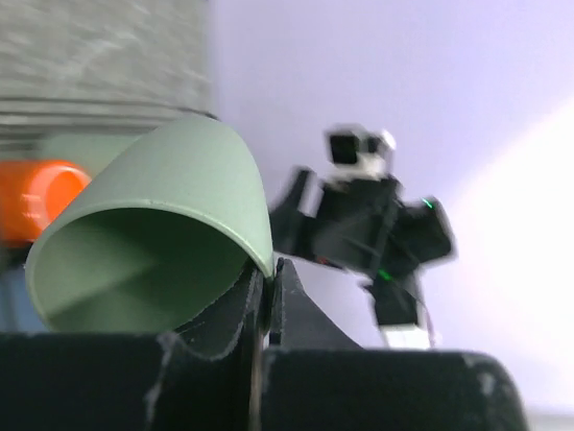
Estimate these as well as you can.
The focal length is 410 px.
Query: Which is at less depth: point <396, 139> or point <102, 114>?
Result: point <102, 114>
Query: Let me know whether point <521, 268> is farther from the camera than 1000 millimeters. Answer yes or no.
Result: no
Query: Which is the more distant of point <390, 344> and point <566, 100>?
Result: point <566, 100>
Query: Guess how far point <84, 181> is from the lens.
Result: about 412 millimeters
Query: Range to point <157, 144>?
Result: about 151 millimeters
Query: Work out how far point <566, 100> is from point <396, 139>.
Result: about 311 millimeters
